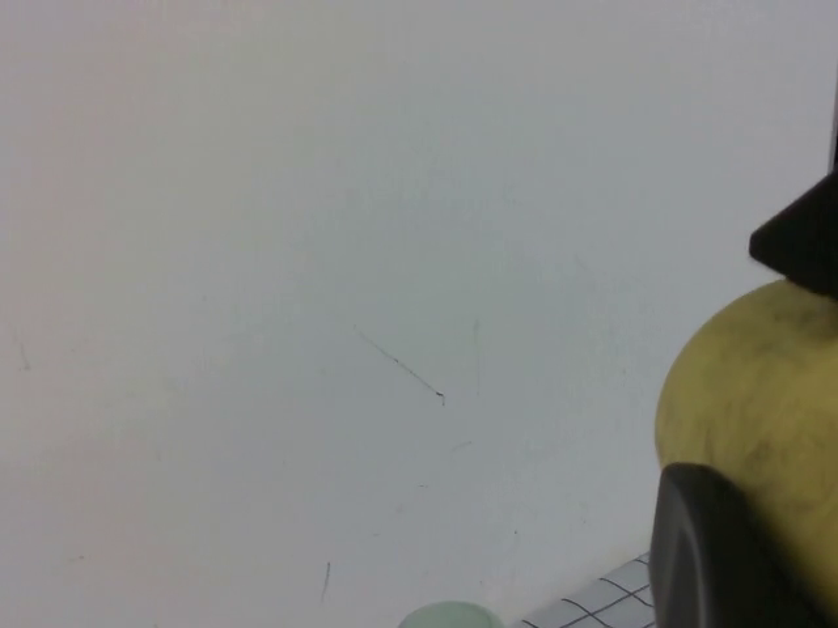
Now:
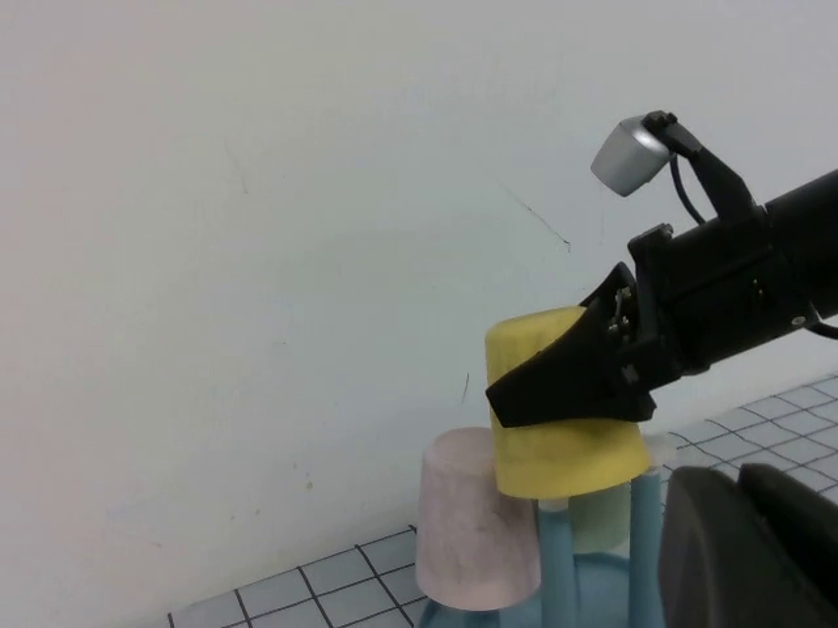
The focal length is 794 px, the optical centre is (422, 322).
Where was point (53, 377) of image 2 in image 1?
out of view
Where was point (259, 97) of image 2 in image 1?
[39, 249]
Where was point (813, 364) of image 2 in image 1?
hidden
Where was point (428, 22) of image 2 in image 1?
[263, 158]
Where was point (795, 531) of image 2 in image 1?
on the gripper
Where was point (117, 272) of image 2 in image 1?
out of view
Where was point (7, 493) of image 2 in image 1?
out of view
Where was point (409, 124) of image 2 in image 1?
[243, 274]
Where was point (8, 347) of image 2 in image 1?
out of view
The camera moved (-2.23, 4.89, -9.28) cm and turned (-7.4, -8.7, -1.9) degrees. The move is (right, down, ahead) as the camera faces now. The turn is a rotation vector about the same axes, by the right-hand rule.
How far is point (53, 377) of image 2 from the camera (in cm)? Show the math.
Match in image 1: out of view, so can't triangulate
Depth ≈ 47.9 cm
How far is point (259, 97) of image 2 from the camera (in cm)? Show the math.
Match in image 1: (39, 249)
Lens distortion: small
Without the rotation = (39, 249) rotated by (7.4, 8.7, 1.9) degrees = (177, 141)
Shift in x = 177 - 259 = -82 px
Pixels from centre = 177 - 422 = -245 px
Depth = (focal length · move right - pixels from centre · move ahead) / shift = (794 · (-2.23) - (-245) · (-9.28)) / (-82) = (-1770.62 - 2273.6) / (-82) = -4044.22 / (-82) = 49.3 cm
